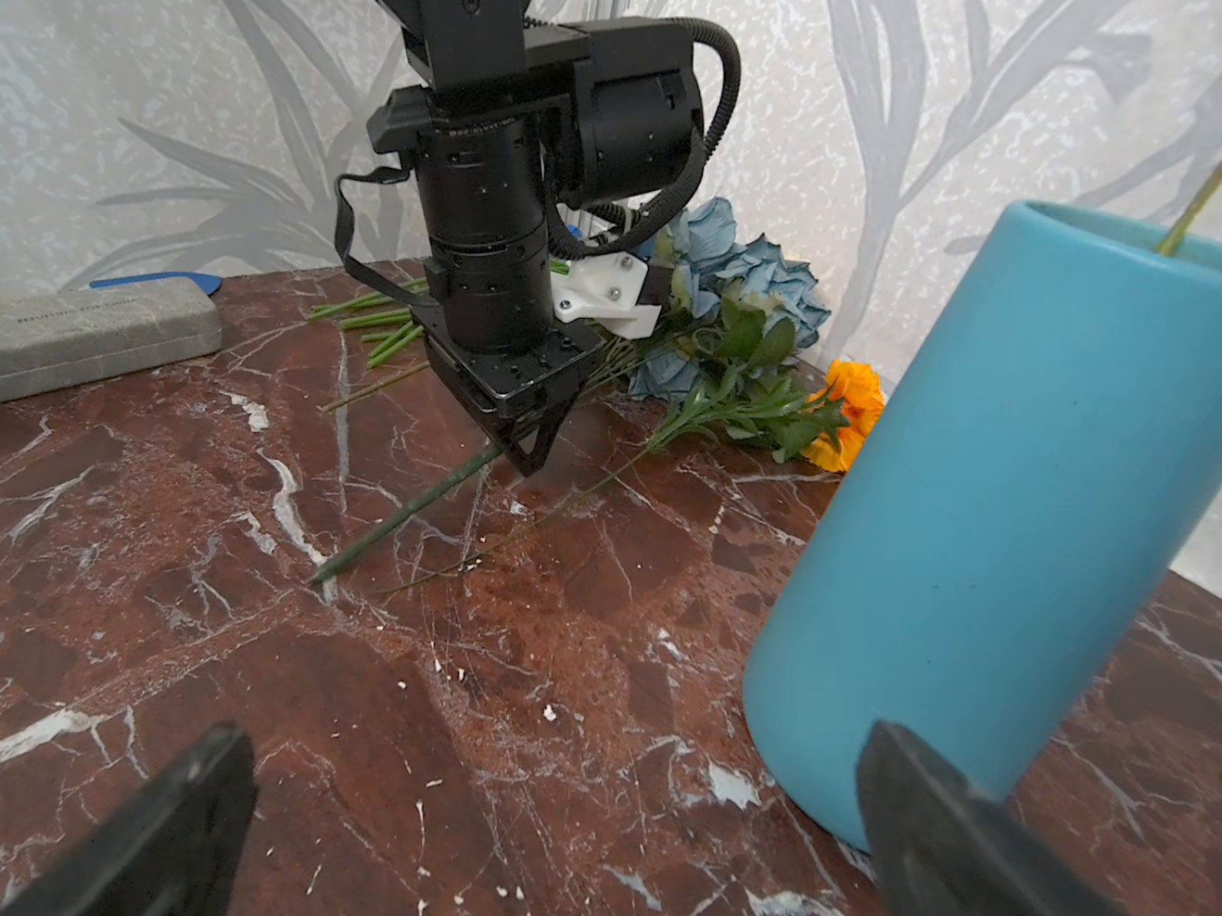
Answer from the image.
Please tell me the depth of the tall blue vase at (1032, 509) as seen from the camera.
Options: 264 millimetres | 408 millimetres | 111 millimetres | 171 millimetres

171 millimetres

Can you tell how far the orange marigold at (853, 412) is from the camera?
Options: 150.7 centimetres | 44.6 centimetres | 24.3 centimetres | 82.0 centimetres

44.6 centimetres

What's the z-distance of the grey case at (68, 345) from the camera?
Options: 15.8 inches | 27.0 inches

15.8 inches

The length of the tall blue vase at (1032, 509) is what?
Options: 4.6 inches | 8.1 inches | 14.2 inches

8.1 inches

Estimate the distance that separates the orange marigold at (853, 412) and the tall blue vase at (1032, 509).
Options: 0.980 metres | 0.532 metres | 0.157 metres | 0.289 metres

0.289 metres

